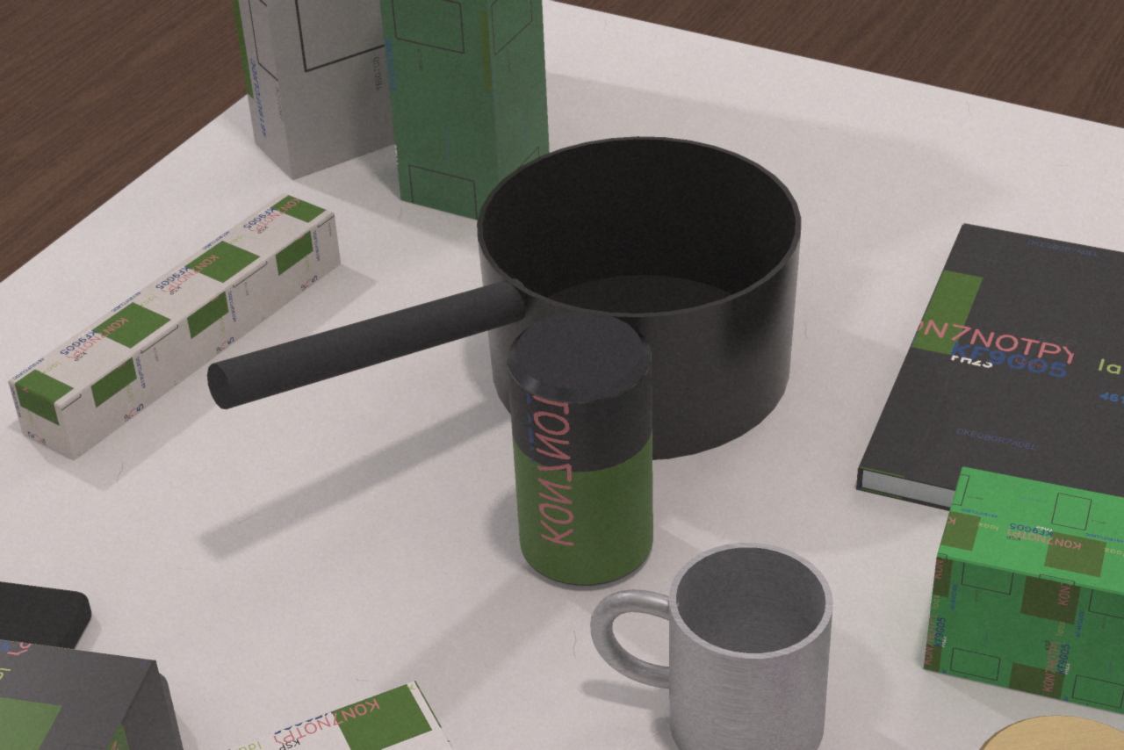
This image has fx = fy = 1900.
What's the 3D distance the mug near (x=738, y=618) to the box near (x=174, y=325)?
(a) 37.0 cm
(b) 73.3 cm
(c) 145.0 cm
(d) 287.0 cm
(a) 37.0 cm
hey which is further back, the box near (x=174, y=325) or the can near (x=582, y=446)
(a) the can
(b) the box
(b) the box
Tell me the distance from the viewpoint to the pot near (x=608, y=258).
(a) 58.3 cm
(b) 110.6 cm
(b) 110.6 cm
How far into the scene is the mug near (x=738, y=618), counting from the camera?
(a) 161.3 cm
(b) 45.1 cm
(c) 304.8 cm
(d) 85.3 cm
(d) 85.3 cm
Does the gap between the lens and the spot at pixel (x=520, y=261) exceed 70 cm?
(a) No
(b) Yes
(b) Yes
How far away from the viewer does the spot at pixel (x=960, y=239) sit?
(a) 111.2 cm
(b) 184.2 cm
(a) 111.2 cm
